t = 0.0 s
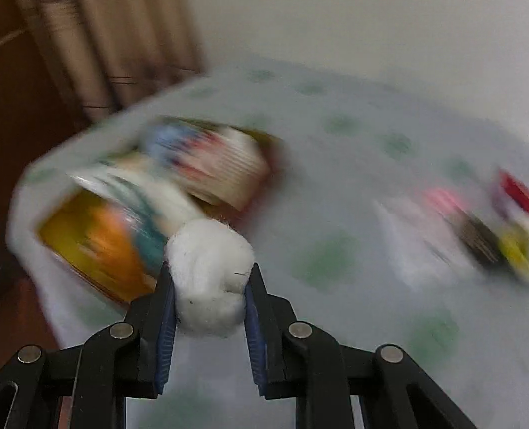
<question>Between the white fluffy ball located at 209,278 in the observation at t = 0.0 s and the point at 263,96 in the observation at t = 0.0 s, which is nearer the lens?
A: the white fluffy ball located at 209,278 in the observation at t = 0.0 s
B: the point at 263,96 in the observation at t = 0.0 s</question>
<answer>A</answer>
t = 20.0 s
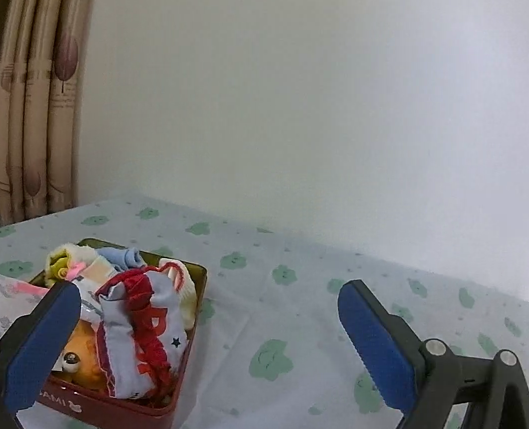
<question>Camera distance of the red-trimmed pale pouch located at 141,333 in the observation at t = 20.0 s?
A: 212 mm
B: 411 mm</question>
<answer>A</answer>
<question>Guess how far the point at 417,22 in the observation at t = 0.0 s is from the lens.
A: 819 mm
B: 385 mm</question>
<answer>B</answer>
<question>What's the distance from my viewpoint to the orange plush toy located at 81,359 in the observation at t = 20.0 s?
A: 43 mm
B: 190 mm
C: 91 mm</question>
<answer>B</answer>
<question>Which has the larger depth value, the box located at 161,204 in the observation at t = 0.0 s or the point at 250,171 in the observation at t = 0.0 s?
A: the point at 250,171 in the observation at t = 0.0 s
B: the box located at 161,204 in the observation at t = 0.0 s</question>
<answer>A</answer>
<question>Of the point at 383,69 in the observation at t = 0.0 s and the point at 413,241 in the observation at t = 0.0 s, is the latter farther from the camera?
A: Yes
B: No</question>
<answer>B</answer>
